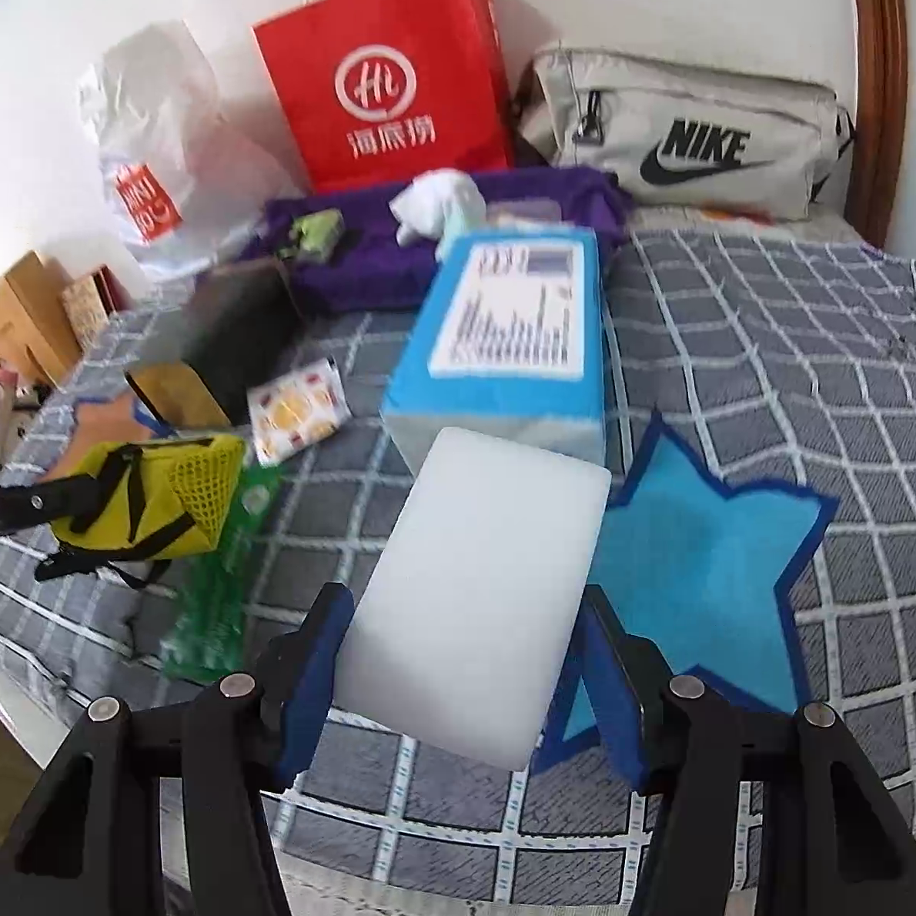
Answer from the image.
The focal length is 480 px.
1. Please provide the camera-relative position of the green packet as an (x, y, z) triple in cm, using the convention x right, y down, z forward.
(-12.3, 8.3, 19.0)
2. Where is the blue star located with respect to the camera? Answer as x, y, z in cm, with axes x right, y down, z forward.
(9.7, 3.6, 17.5)
